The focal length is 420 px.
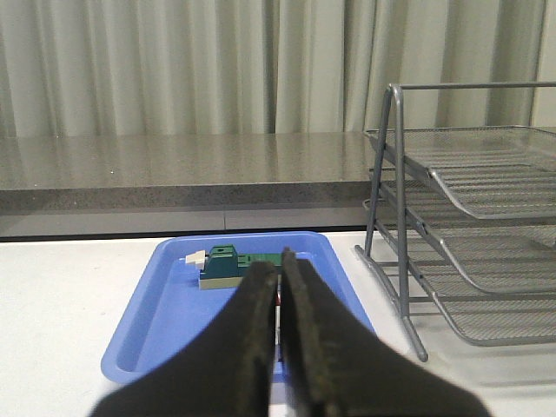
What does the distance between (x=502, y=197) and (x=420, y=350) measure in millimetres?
175

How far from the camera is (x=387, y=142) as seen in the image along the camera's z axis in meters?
0.551

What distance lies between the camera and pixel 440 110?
4.275ft

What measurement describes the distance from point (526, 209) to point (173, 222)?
1.838 ft

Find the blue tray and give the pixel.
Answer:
(139,347)

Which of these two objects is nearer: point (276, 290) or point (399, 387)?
point (399, 387)

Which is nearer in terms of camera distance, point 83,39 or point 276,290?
point 276,290

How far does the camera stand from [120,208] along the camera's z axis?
29.58 inches

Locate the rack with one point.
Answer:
(469,217)

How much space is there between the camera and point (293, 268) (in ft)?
0.367

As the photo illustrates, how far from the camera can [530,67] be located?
1.257 meters

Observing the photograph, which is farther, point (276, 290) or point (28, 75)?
point (28, 75)

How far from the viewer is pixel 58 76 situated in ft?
4.069

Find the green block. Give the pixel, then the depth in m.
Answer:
[228, 267], 0.572 m

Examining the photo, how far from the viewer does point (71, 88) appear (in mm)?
1253

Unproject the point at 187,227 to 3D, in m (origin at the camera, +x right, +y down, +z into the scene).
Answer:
(-0.166, 0.069, 0.774)

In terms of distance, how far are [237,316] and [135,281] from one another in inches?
22.31

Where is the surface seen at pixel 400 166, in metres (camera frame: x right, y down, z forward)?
(0.135, -0.025, 0.473)

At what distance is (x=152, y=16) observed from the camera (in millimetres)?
1187

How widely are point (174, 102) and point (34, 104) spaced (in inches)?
16.64
